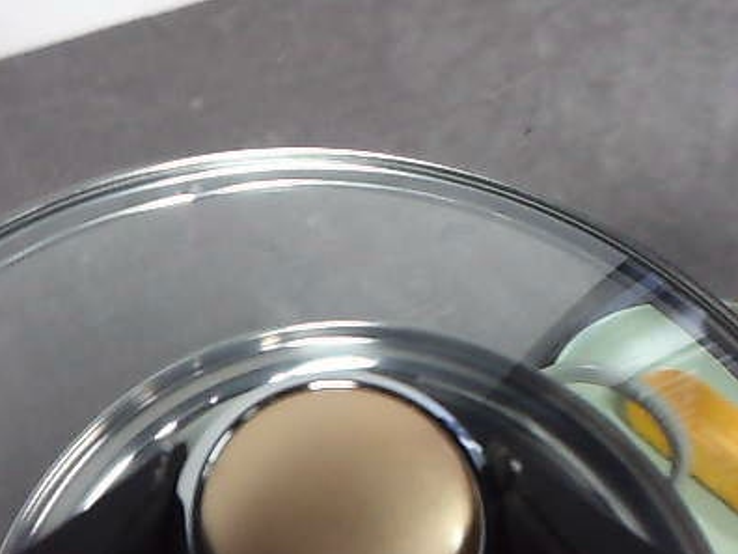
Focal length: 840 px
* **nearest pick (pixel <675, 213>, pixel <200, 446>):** pixel <200, 446>
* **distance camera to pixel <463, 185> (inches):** 8.3
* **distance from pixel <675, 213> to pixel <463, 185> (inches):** 17.0
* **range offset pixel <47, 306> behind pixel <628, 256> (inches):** 9.3
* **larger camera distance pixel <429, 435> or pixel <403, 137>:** pixel <403, 137>
